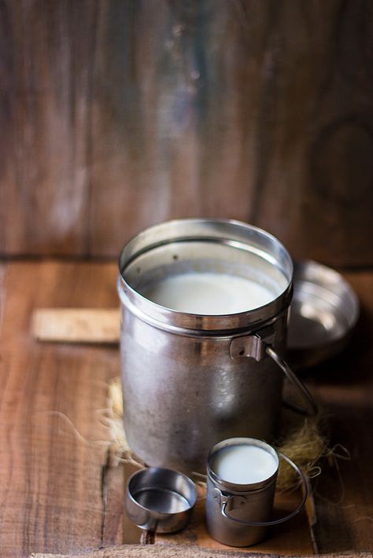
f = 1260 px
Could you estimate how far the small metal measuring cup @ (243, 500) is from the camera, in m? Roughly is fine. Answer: 0.91 m
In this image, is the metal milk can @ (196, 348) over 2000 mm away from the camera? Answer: No
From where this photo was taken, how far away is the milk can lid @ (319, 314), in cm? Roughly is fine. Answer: 120 cm
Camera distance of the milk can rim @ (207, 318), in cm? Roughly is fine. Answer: 91 cm
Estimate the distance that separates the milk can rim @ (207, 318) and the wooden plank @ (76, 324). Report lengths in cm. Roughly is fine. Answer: 27 cm
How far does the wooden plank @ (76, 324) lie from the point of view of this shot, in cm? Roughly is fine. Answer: 115 cm
